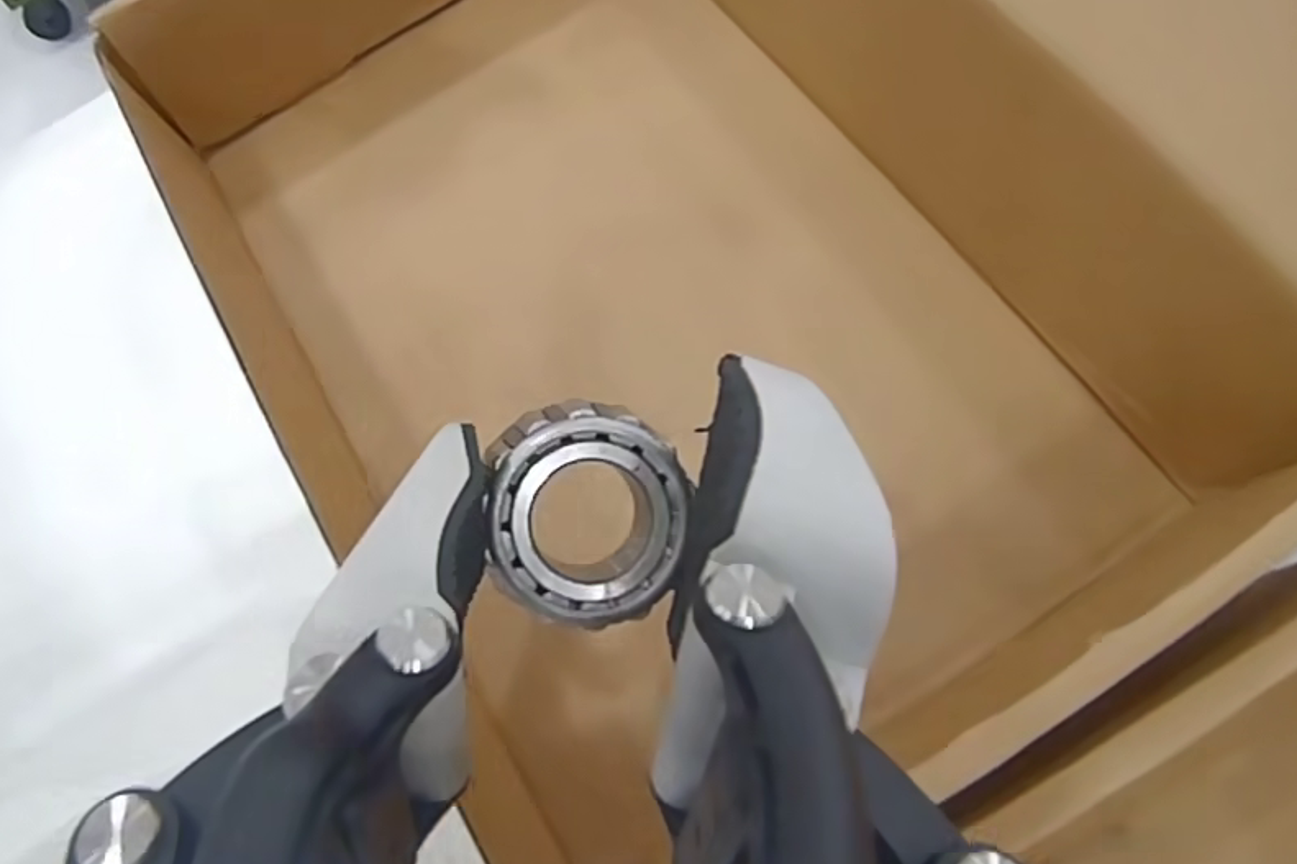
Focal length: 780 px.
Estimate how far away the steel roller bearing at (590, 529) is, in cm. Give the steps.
True size: about 3.4 cm
Edges: (587, 403), (594, 628)
Apparent size = sqrt((594 - 587)^2 + (628 - 403)^2) = 225 px
Distance = focal length * true size / apparent size = 780 * 3.4 / 225 = 11.8 cm
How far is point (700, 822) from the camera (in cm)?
8.2
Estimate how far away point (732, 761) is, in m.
0.077
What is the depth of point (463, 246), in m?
0.275
